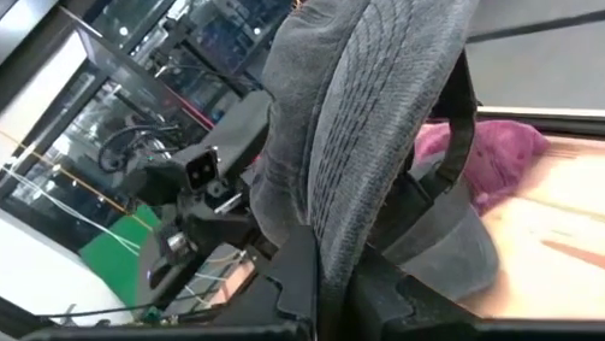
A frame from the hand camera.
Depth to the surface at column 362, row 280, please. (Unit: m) 0.073
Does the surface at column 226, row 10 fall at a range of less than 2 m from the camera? nope
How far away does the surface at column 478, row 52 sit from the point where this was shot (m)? 2.518
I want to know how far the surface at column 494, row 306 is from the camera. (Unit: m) 0.408
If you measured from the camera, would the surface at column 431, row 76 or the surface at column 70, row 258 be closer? surface at column 431, row 76
